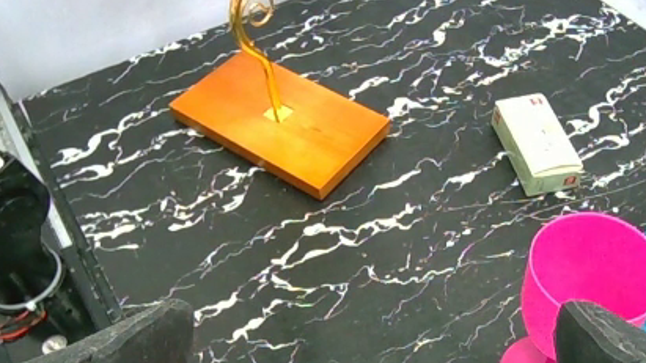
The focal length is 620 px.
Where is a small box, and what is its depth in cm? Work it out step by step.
Position in the image: (547, 164)
Edge pixels: (510, 157), (563, 130)
Apparent size = sqrt((563 - 510)^2 + (157 - 130)^2) = 59 px
True size ≈ 6.0 cm
Depth = focal length * true size / apparent size = 620 * 6.0 / 59 = 63.1 cm
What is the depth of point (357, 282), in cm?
56.1
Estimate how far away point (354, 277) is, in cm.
56.4
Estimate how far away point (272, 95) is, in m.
0.64
